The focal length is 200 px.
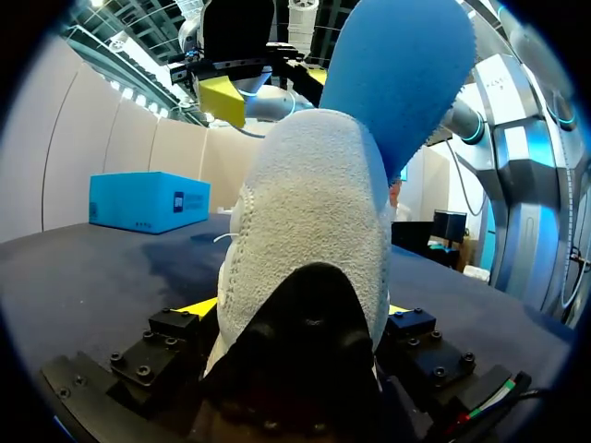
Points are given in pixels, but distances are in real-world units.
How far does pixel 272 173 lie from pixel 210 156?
2.887 m

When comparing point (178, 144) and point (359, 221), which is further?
point (178, 144)

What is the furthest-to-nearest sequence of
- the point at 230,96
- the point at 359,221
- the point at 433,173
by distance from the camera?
1. the point at 433,173
2. the point at 230,96
3. the point at 359,221

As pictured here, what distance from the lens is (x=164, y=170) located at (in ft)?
6.878

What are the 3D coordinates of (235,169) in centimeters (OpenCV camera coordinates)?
(-78.3, -75.4, 244.6)

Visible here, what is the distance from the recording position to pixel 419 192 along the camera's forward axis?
2086mm

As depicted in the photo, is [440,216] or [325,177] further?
[440,216]

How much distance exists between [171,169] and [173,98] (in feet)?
12.534

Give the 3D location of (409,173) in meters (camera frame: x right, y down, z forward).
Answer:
(1.408, -0.645, 2.019)

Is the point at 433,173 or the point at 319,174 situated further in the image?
the point at 433,173

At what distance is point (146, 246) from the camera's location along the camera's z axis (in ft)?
0.889

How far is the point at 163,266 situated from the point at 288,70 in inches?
10.64

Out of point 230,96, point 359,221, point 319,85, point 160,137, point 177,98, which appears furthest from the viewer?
point 177,98

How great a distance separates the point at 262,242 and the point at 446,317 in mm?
206

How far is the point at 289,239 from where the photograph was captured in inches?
2.39

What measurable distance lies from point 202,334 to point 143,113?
2.642 m

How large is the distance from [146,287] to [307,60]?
0.922 feet

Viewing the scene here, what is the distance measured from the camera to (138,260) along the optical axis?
0.677 ft

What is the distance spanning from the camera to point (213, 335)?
7.9 cm

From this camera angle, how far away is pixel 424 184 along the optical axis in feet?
6.848

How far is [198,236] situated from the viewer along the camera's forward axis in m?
0.404

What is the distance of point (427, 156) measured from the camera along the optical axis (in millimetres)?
2049

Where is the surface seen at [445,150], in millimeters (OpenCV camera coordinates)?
(2528, -1253, 2347)
